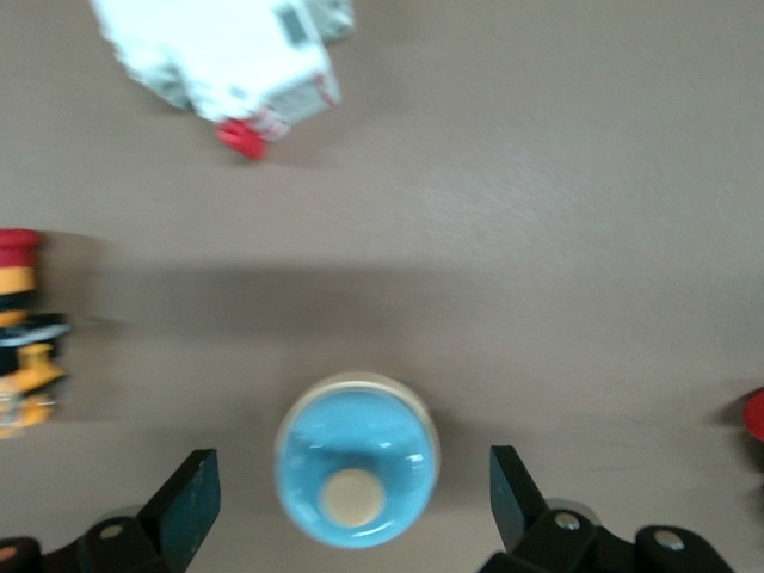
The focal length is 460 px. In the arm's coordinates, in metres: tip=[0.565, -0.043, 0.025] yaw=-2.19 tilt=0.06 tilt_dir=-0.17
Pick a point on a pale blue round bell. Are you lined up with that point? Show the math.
Pale blue round bell: pixel (356, 442)
Going straight down, the gripper lands at: (354, 456)
Gap right in the picture ~ 0.000 m
Gap up in the picture ~ 0.005 m
Picture right, in the arm's axes = (cos(yaw), sin(yaw)) = (cos(-2.19), sin(-2.19)) = (-0.580, -0.814)
Picture up, in the arm's axes = (-sin(yaw), cos(yaw)) = (0.814, -0.580)
Move = gap right * picture right + gap up * picture up = 0.000 * (-0.580, -0.814) + 0.005 * (0.814, -0.580) = (0.004, -0.003) m
Target = tip + move = (0.565, -0.043) + (0.004, -0.003) = (0.569, -0.046) m
Distance to move = sqrt(0.004**2 + (-0.003)**2) = 0.005 m
Lined up (within 0.02 m)? 0.005 < 0.02, so yes
